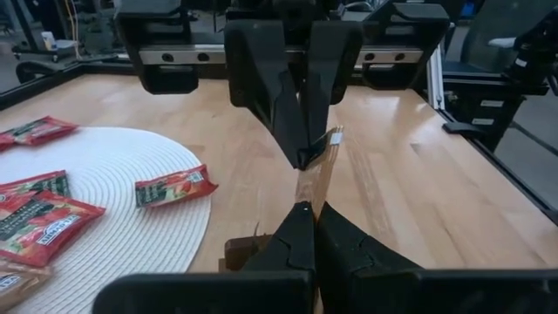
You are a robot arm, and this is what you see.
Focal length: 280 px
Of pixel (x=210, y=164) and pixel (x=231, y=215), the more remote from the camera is pixel (x=210, y=164).
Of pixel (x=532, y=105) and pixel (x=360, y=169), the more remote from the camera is pixel (x=532, y=105).
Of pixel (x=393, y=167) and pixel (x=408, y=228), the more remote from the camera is pixel (x=393, y=167).
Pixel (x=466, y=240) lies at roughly 24.9cm from the camera.
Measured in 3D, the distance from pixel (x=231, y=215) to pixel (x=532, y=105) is 324.8cm.
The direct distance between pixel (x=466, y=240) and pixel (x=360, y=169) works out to 12.8cm.
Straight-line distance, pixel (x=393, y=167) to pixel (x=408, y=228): 10.3cm.
